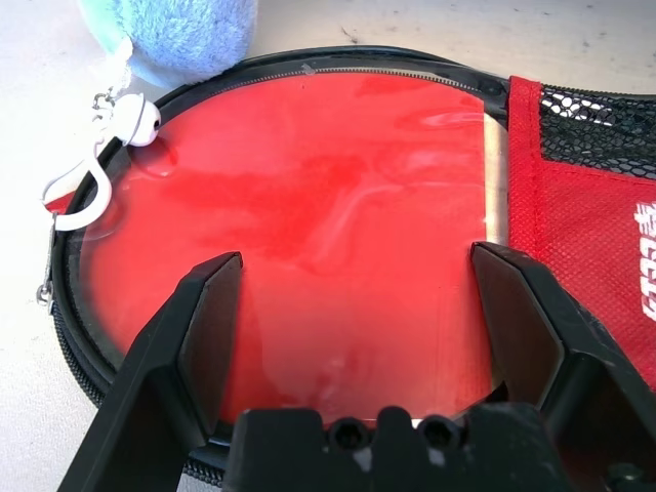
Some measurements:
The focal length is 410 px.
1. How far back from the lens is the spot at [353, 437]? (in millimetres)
approx. 66 mm
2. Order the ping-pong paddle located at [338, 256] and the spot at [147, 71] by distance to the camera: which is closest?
the ping-pong paddle located at [338, 256]
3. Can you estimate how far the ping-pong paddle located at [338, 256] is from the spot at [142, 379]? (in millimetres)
approx. 74 mm
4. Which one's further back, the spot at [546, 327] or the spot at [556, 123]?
the spot at [556, 123]
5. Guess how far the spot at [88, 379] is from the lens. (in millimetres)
approx. 122 mm
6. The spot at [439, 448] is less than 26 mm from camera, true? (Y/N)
N
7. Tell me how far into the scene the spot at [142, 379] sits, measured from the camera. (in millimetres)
approx. 73 mm
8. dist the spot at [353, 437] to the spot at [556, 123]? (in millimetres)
approx. 142 mm
